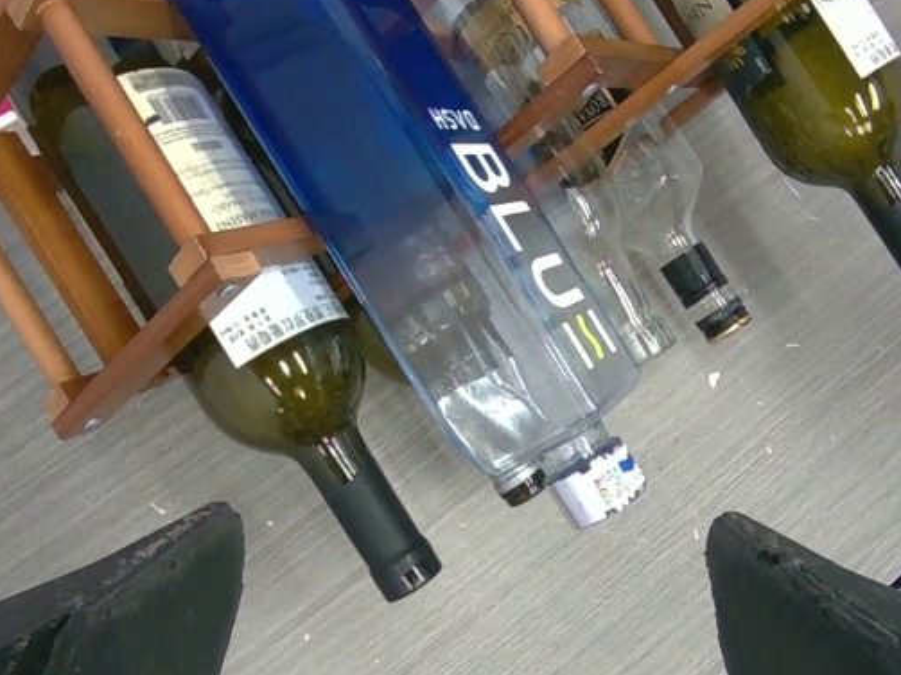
Sliding the camera sideways to get the bottle at x=815, y=72 out of the shot quickest, which way should it move, left or right?
Left.
One statement says the bottle at x=815, y=72 is right of the image centre; another says it is left. Which should be accepted, the first or the second?
The first.
